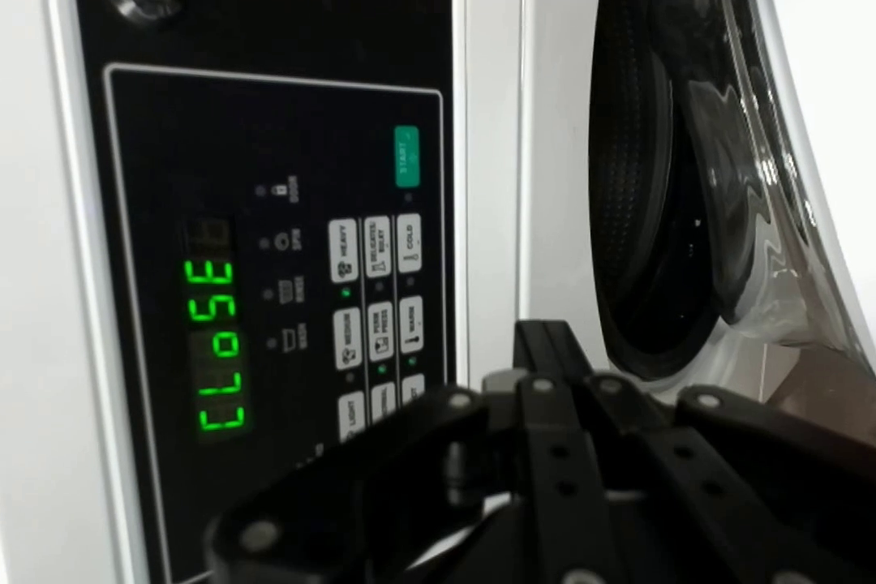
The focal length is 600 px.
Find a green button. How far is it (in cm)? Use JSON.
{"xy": [407, 135], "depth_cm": 23.2}
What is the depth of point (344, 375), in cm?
23.1
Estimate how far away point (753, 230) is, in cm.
41.6
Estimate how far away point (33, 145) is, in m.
0.16
